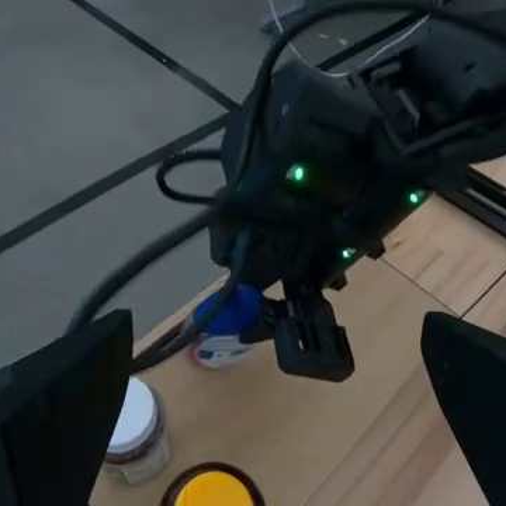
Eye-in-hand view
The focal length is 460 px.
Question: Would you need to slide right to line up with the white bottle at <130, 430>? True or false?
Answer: false

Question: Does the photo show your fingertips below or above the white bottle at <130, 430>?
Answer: The fingertips appear above the white bottle at <130, 430> in the photo.

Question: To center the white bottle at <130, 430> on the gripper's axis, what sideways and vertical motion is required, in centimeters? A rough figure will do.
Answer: Move the gripper 9 cm left and 16 cm down.

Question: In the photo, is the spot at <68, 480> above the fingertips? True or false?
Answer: False.

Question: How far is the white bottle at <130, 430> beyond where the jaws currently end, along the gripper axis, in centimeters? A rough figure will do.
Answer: Close to 15 cm.

